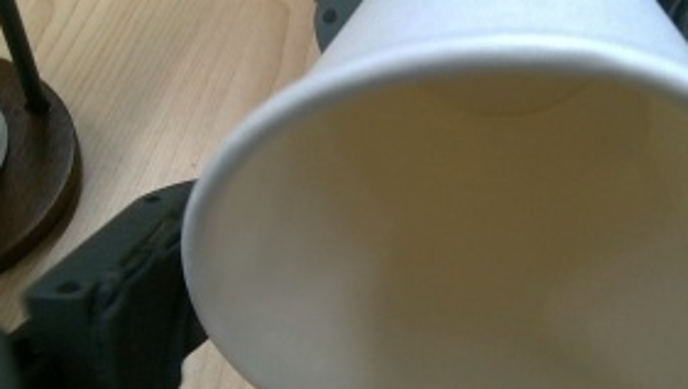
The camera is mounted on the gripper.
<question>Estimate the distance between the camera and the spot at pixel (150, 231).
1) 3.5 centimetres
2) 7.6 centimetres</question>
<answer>2)</answer>
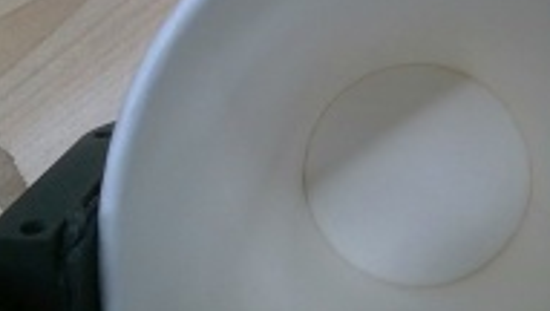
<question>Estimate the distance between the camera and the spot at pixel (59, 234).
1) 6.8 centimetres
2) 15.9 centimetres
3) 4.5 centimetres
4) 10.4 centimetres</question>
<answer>1)</answer>
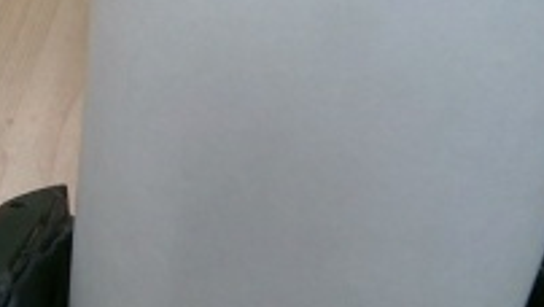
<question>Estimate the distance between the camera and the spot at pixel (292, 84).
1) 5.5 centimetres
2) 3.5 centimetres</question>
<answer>1)</answer>
